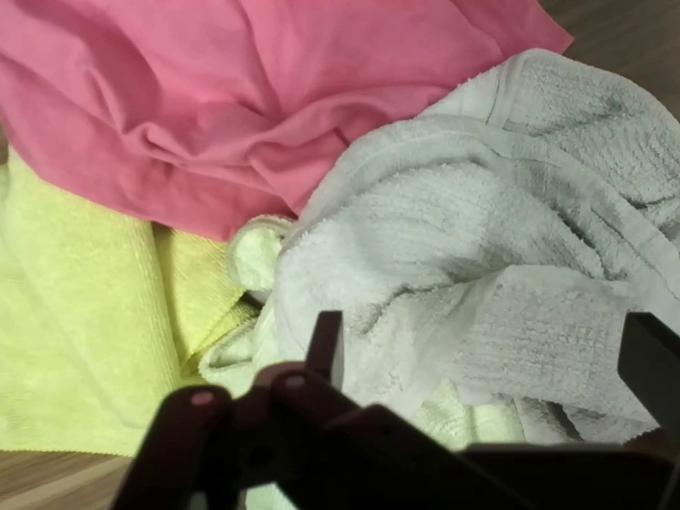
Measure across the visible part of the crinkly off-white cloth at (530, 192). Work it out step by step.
True size ≈ 16.9 cm
Endpoints: (473, 402), (567, 59)
Size in pixels = sqrt((567 - 473)^2 + (402 - 59)^2) = 356 px
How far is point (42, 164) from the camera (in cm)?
22.6
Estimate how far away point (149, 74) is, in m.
0.231
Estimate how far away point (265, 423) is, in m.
0.111
